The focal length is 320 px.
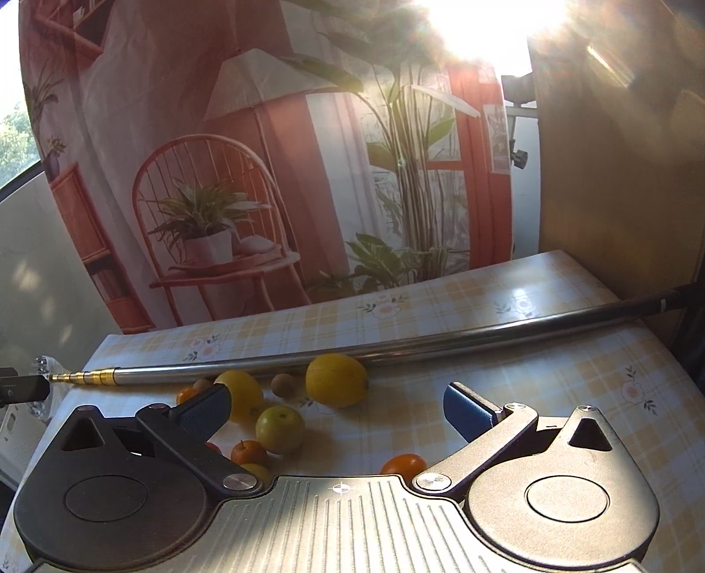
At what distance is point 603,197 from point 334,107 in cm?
50.8

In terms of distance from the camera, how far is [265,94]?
1.813ft

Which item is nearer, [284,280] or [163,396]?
[163,396]

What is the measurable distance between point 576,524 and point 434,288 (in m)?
0.458

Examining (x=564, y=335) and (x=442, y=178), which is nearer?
(x=564, y=335)

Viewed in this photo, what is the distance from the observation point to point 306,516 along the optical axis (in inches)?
1.96

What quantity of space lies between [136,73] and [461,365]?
0.871m

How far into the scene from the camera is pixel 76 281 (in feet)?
3.398

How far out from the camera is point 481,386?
0.310m

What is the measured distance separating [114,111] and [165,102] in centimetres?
16.7

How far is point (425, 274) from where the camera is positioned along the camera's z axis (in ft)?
2.439

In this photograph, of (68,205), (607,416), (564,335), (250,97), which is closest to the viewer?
(607,416)

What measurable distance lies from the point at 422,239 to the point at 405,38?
1.425ft

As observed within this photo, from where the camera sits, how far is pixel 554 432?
2.94 inches

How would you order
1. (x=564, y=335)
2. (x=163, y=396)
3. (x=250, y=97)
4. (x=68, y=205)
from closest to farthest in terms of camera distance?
(x=564, y=335), (x=163, y=396), (x=250, y=97), (x=68, y=205)

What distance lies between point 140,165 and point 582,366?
3.065 feet

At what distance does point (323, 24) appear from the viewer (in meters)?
0.454

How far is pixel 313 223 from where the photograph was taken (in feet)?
2.383

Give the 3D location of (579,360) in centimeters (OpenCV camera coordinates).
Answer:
(26.6, 5.6, 29.1)

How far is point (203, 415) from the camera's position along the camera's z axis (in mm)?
105

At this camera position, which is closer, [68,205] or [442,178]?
[442,178]

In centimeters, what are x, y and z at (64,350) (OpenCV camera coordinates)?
(-116.5, 17.4, 105.3)

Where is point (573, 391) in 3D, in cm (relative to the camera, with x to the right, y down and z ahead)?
(23.8, 8.3, 26.6)
